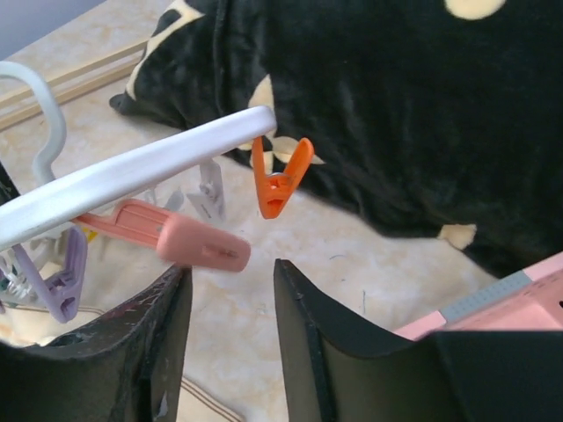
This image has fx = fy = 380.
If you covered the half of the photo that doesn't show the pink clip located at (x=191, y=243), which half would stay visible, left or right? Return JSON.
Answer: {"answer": "left"}
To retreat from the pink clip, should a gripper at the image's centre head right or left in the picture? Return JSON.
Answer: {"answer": "right"}
